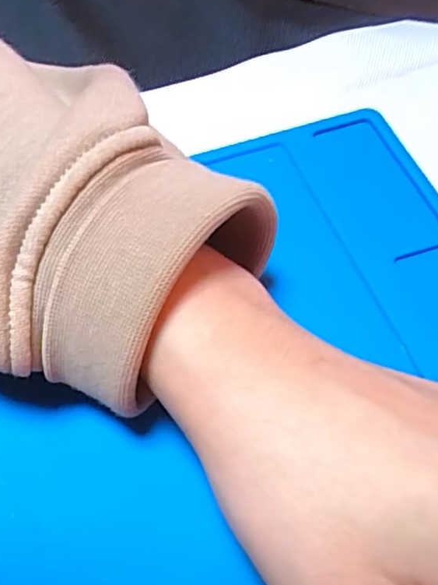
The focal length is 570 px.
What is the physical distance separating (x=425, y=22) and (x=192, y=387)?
0.747 feet

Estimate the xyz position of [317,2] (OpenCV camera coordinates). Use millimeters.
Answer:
(43, -133, 292)

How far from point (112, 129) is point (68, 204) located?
0.02m

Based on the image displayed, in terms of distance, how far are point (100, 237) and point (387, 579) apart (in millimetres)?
98

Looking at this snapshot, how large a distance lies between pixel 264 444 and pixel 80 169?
81 millimetres

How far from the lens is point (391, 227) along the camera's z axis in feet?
0.72

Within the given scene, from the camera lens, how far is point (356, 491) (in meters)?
0.12

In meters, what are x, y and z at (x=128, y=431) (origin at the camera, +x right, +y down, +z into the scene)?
(-0.028, 0.044, 0.169)

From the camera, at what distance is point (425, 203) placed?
0.736ft

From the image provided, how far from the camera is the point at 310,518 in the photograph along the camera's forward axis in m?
0.12

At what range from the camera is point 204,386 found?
0.14 m

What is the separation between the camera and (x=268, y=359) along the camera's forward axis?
0.463 feet

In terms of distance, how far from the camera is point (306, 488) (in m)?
0.12

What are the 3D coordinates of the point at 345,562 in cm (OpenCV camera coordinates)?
(2.5, 5.6, 11.7)

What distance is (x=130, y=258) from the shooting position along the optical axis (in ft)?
0.45

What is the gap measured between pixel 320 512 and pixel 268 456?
1.6 centimetres

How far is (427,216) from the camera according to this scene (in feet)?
0.73
